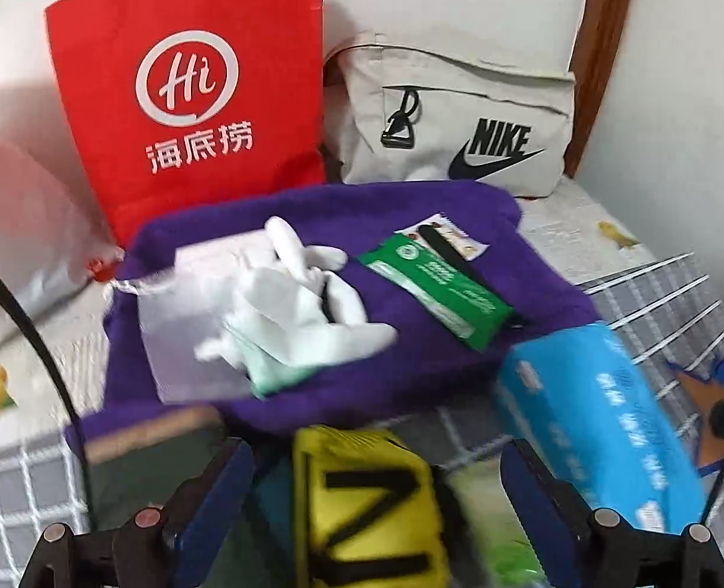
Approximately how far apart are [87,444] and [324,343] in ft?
0.484

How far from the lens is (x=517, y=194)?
16.43 inches

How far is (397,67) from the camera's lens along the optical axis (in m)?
0.307

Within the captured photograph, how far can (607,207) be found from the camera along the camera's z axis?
0.577 meters

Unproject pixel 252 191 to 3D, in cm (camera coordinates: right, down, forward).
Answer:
(-10.3, -9.9, 32.7)

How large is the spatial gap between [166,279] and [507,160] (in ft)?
1.183

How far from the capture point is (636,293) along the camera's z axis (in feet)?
0.982

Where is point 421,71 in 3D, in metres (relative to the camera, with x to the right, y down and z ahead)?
(0.056, -0.224, 0.311)

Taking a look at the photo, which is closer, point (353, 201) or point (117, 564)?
point (117, 564)

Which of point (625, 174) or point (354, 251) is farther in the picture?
point (625, 174)

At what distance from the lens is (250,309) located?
0.632 ft

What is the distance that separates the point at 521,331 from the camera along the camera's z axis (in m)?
0.264

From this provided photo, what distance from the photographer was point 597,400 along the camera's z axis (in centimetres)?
16.5

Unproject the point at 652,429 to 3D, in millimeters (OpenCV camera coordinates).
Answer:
(170, 72, 150)

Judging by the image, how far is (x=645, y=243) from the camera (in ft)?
1.686

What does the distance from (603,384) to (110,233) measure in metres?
0.440

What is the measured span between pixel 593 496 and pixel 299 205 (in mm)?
316

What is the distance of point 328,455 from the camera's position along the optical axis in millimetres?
178

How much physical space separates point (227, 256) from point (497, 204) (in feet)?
0.822

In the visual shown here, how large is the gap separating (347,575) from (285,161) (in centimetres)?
32.2

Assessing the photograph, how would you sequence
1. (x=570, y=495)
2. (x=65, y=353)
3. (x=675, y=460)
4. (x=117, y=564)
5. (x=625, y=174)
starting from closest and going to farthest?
(x=117, y=564), (x=570, y=495), (x=675, y=460), (x=65, y=353), (x=625, y=174)

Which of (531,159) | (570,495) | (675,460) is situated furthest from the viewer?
(531,159)

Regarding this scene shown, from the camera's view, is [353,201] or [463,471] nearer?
[463,471]
